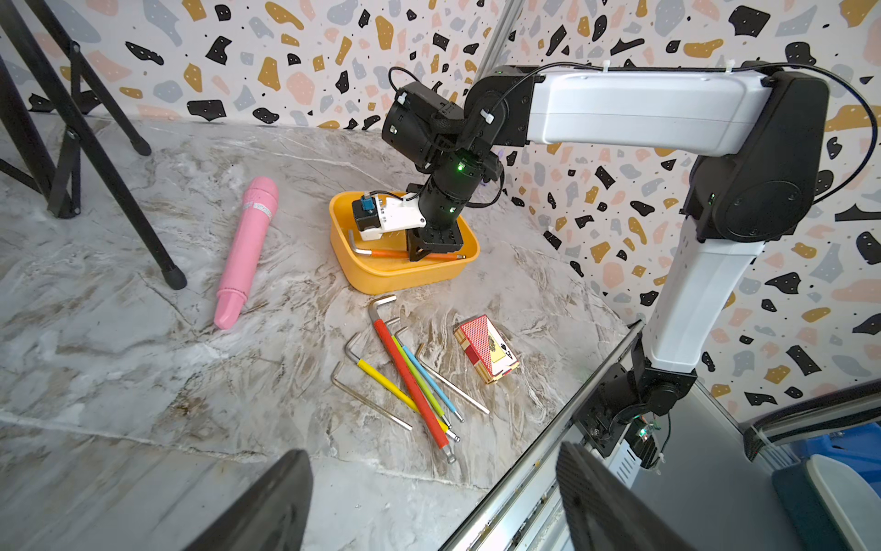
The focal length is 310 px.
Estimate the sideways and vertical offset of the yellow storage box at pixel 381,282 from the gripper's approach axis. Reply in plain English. The alignment correction needed for the yellow storage box at pixel 381,282 in gripper coordinates is 3.2 inches to the left and 4.5 inches down.
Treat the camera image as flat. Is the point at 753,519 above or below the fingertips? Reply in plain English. In the camera image, the point at 753,519 is below the fingertips.
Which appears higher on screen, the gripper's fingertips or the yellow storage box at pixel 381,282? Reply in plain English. In the 2D image, the yellow storage box at pixel 381,282 appears higher than the gripper's fingertips.
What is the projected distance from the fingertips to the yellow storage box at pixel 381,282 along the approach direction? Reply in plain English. The gripper's remaining advance to be level with the yellow storage box at pixel 381,282 is 13.4 inches.
